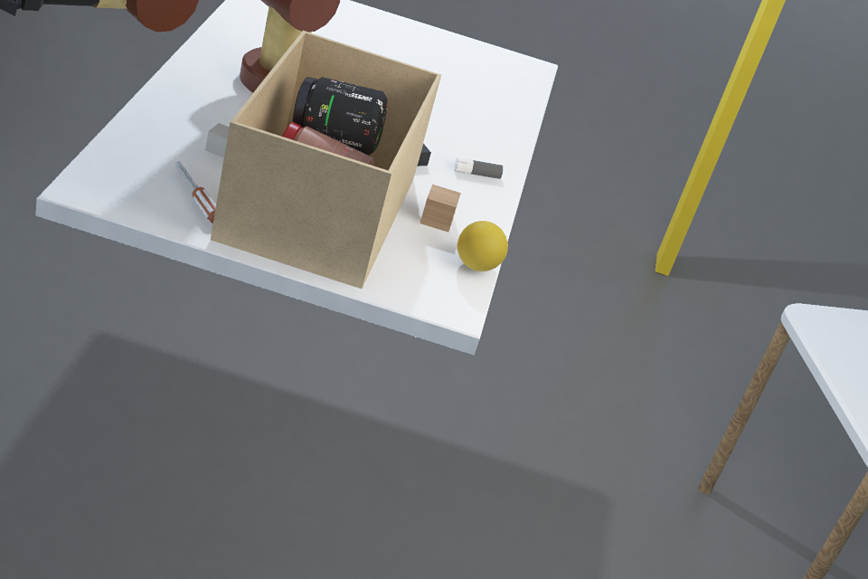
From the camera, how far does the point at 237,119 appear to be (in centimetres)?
150.5

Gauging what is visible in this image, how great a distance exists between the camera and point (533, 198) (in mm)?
3347

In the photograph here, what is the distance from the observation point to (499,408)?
102.92 inches

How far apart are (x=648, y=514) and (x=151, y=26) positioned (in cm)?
138.2

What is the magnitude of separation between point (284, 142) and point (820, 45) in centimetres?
376.7

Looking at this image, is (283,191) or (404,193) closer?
(283,191)

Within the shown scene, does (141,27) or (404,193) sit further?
(141,27)

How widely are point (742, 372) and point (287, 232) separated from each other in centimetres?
165.5

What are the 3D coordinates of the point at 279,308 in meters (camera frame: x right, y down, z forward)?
(-0.328, 0.039, 2.709)

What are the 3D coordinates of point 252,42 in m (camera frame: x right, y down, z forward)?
(-0.293, -0.399, 2.059)

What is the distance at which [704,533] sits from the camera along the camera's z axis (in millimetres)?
2458

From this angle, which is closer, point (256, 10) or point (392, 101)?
point (392, 101)

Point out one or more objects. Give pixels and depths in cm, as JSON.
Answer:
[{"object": "ball", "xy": [482, 246], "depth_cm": 163.5}]

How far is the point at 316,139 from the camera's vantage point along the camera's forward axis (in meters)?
1.605

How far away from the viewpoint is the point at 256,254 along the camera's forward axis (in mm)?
1589

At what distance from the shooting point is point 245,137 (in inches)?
59.13

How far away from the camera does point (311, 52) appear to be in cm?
175.2

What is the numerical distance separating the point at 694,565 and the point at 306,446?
2.497ft
